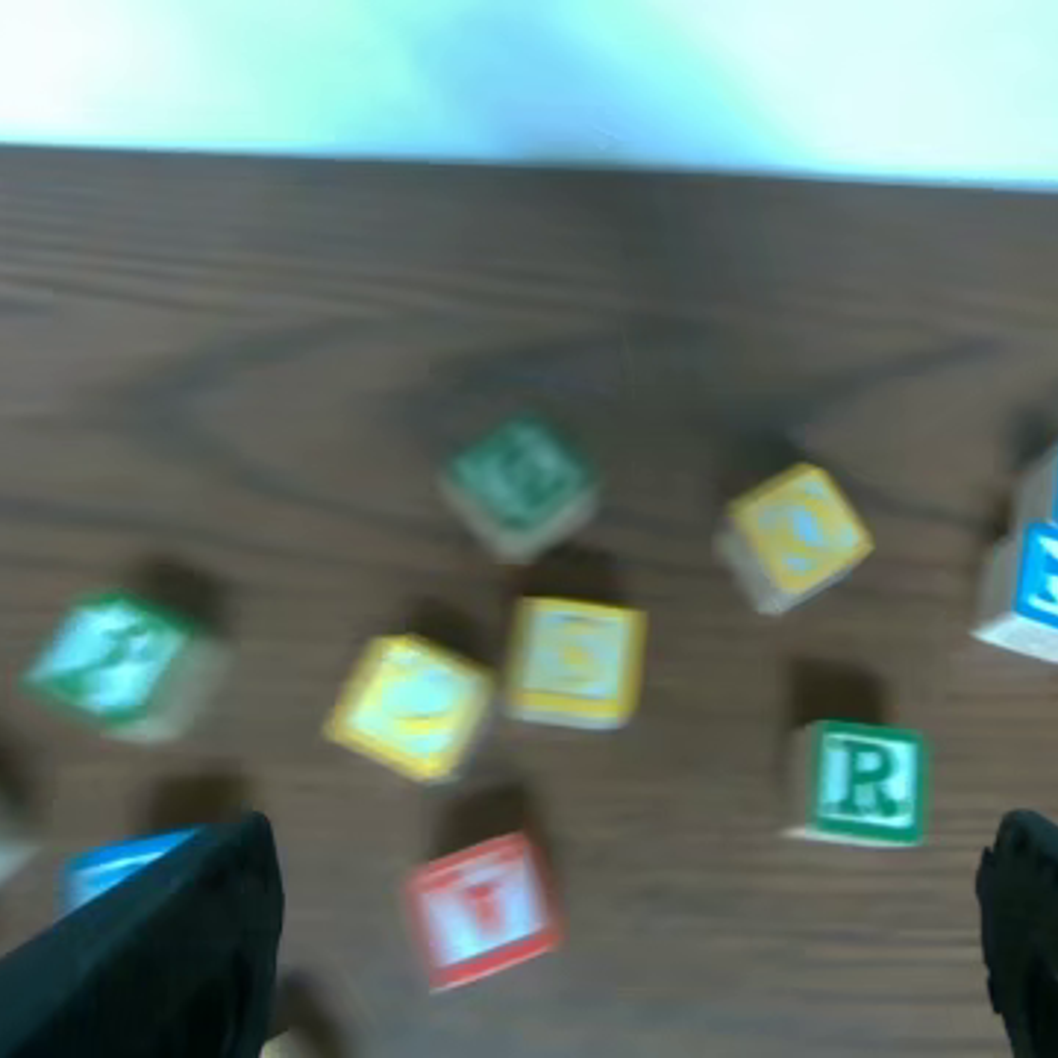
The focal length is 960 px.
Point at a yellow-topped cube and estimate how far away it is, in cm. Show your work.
Pixel: (574, 671)
Opposite edges: (513, 656), (639, 671)
Apparent span = sqrt((639 - 513)^2 + (671 - 656)^2) = 127 px
True span: about 3.4 cm
Distance = focal length * true span / apparent span = 960 * 3.4 / 127 = 25.7 cm
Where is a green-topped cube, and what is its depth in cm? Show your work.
Pixel: (521, 480)
Opposite edges: (467, 525), (577, 451)
Apparent span = sqrt((577 - 467)^2 + (525 - 451)^2) = 133 px
True span: about 3.9 cm
Distance = focal length * true span / apparent span = 960 * 3.9 / 133 = 28.2 cm
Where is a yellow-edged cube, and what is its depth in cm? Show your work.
Pixel: (789, 542)
Opposite edges: (735, 574), (845, 500)
Apparent span = sqrt((845 - 735)^2 + (574 - 500)^2) = 133 px
True span: about 4.0 cm
Distance = focal length * true span / apparent span = 960 * 4.0 / 133 = 28.9 cm
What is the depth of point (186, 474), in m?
0.297
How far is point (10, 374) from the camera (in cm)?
30.3
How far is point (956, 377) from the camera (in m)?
0.327
